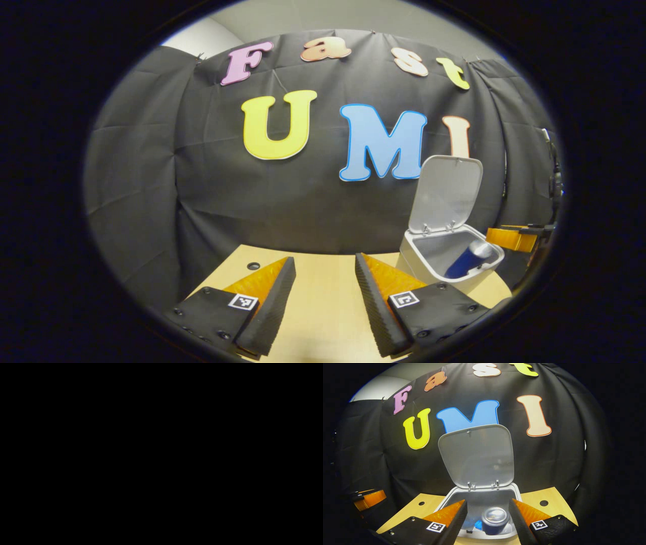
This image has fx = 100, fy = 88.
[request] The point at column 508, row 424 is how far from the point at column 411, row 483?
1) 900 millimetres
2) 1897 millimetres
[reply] 1
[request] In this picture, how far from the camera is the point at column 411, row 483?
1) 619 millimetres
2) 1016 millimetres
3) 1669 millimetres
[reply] 1
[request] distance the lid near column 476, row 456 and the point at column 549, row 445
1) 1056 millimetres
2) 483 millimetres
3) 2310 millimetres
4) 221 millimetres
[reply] 2
